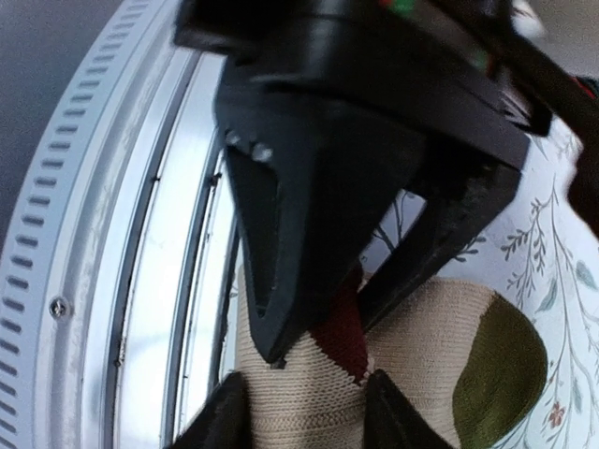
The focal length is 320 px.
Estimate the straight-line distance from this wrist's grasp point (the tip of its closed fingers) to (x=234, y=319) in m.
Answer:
0.04

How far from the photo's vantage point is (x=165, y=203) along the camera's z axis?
137 millimetres

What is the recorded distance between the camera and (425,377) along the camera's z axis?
10.9cm

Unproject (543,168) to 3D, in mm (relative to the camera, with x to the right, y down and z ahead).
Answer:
(159, -35, 166)

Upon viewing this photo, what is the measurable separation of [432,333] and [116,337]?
0.13m

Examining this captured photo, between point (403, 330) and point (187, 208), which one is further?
point (187, 208)

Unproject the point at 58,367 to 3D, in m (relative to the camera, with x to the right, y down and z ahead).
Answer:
(-0.111, 0.066, 0.106)

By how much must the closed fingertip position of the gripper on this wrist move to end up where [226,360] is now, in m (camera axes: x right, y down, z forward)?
(-0.032, 0.004, 0.026)

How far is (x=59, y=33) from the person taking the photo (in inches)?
6.60

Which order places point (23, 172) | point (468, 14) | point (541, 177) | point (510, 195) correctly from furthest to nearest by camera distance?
point (541, 177)
point (23, 172)
point (510, 195)
point (468, 14)

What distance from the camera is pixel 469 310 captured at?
11.8cm

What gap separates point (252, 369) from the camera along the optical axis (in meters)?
0.09

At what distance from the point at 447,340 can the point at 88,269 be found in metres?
0.16

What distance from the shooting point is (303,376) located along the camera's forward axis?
0.08 m

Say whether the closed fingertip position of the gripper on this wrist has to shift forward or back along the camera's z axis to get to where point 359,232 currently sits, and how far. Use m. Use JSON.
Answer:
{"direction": "back", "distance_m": 0.038}

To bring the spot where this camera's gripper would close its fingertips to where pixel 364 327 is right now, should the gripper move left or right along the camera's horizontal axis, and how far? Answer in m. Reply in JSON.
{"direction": "right", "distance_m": 0.018}

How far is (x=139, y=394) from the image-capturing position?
0.361 feet

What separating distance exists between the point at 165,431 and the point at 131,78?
185mm

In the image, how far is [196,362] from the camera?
0.12m

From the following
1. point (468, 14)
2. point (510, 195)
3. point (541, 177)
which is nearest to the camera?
point (468, 14)

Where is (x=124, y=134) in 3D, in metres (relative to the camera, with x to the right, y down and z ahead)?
(-0.091, -0.046, 0.144)

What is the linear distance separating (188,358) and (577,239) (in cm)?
23.3

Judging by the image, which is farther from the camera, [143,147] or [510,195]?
[143,147]

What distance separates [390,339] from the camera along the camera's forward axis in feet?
0.36

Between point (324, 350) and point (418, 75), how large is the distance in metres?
0.07

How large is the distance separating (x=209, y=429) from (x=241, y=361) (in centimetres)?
3.2

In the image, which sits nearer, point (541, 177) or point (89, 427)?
point (89, 427)
